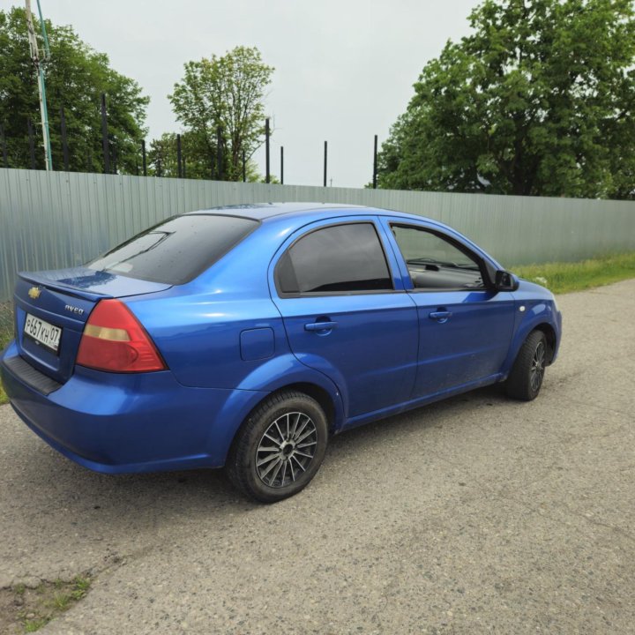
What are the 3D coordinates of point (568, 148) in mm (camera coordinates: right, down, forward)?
(11884, -7999, 26000)

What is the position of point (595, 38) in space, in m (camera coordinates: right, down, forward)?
(12.51, -12.55, 24.69)

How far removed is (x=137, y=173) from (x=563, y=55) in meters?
24.2

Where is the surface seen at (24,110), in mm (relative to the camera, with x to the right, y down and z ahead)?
(-18512, -13056, 34656)

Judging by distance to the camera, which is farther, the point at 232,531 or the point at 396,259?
the point at 396,259

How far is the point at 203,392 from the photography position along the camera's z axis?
2.58 m

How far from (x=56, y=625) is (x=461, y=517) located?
193cm

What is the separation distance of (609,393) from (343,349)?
10.3ft

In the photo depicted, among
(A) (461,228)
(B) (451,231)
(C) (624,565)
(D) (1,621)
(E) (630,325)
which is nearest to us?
(D) (1,621)

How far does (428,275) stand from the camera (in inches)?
161

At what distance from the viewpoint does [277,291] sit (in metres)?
2.89

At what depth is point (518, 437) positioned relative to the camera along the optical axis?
3971mm

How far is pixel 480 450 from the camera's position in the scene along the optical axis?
12.3 feet

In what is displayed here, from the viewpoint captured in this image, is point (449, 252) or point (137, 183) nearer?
point (449, 252)

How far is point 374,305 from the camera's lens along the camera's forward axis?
130 inches

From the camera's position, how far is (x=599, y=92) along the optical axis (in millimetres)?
26297

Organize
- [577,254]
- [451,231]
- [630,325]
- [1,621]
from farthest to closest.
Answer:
[577,254] → [630,325] → [451,231] → [1,621]

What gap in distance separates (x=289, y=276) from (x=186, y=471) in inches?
55.4

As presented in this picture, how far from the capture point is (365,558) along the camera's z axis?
253 centimetres

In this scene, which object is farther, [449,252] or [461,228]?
[461,228]

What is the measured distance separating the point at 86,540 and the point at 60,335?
0.99 meters

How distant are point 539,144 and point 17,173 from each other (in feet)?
79.1

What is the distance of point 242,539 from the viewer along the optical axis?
8.77ft
